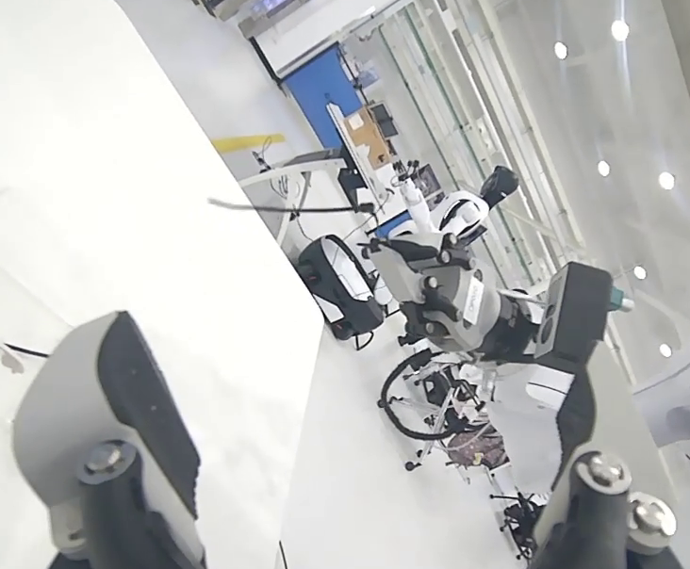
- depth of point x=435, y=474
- 3.41 m
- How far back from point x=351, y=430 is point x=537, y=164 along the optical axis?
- 3.21 m
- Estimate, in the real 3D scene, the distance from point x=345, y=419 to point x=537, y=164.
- 4.58 m
